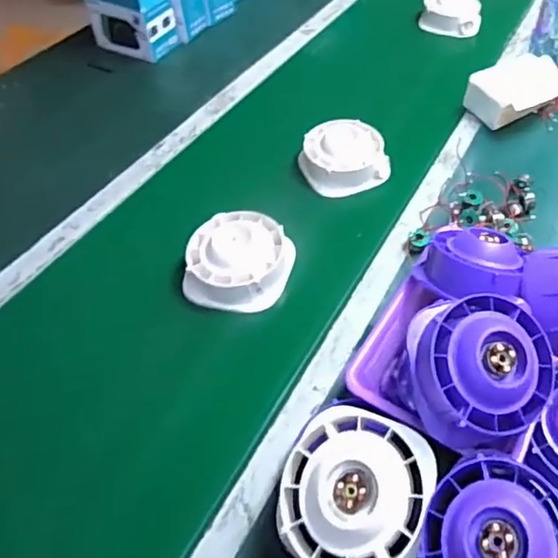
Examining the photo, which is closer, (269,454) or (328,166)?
(269,454)

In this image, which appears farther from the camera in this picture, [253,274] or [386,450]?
[253,274]

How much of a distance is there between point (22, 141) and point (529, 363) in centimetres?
90.8

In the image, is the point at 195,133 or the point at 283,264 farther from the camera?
the point at 195,133

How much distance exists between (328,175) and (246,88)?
312 mm

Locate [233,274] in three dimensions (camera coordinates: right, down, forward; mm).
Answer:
(-55, -9, 753)

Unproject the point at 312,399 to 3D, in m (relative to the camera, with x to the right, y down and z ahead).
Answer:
(0.043, 0.134, 0.681)

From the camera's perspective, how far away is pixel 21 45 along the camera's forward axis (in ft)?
5.637

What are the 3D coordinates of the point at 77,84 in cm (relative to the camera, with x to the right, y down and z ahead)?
(-37.3, -36.9, 109.3)

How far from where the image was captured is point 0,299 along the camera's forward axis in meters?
0.800

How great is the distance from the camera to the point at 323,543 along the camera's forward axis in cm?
52.3

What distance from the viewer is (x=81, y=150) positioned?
105.9 cm

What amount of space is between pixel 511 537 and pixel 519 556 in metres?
0.016

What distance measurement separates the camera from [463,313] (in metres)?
0.543

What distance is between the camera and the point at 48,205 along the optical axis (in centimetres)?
103.8

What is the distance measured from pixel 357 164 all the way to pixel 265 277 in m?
0.243

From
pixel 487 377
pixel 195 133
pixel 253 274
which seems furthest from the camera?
pixel 195 133

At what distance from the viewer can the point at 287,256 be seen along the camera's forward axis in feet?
2.597

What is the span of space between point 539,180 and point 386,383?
52.7 cm

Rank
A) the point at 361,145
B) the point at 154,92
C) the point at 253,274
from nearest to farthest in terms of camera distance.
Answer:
the point at 253,274, the point at 361,145, the point at 154,92

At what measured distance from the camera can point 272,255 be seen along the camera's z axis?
0.775 meters

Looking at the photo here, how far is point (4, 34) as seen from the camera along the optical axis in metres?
1.690

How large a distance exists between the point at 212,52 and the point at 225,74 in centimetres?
7.4
